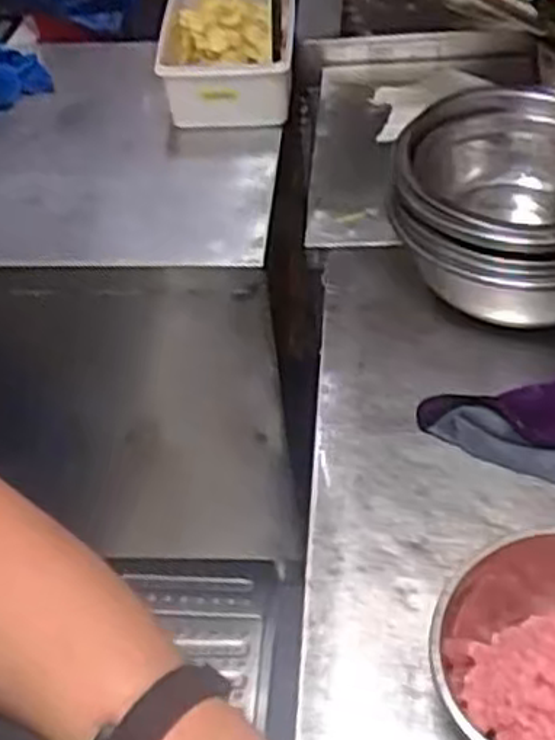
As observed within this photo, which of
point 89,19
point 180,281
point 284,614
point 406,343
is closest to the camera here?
point 406,343

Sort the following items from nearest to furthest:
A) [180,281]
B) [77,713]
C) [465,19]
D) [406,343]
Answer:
[77,713]
[406,343]
[180,281]
[465,19]

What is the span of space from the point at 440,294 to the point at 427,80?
44.2 centimetres

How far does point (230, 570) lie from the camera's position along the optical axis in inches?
58.62

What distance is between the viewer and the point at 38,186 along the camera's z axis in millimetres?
1190

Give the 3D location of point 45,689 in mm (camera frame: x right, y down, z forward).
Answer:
(-106, 147, 425)

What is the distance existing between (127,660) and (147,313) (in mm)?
718

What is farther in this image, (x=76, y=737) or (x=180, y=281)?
(x=180, y=281)

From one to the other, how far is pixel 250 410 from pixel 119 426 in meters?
0.172

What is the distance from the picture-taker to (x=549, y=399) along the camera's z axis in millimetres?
811

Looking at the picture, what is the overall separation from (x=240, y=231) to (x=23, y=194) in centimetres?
30.7

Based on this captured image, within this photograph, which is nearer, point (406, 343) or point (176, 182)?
point (406, 343)

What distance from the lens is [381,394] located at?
884 mm

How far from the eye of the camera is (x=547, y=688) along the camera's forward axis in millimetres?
631

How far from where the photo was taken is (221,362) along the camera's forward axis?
1.150 metres

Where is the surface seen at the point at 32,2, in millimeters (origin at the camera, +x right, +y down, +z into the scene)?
(-667, -1004, 2668)

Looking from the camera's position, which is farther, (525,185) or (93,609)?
(525,185)

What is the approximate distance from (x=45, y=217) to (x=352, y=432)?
1.690ft

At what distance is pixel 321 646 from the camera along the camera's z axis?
730 mm

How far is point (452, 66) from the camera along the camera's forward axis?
123.0cm

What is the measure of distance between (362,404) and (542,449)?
0.578 feet

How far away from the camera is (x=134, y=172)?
1128 millimetres

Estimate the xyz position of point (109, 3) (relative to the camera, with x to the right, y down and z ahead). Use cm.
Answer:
(-43.7, -96.0, 254.5)
